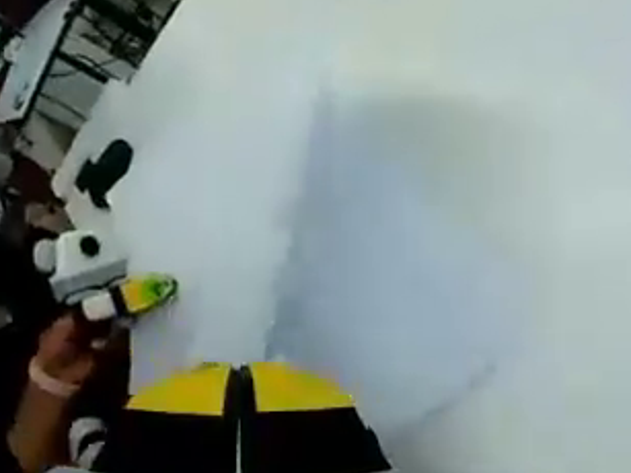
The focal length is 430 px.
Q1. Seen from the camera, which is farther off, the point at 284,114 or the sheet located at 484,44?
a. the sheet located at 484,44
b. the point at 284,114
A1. b.

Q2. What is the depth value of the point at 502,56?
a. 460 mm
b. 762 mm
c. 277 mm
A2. c.

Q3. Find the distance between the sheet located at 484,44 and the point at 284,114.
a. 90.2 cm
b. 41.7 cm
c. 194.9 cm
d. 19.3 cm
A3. d.

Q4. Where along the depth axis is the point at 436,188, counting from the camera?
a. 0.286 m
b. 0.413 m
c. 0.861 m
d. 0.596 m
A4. a.

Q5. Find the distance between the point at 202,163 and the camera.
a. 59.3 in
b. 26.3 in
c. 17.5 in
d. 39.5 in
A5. c.

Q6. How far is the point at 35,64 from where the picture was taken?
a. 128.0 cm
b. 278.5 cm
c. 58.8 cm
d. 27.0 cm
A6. c.

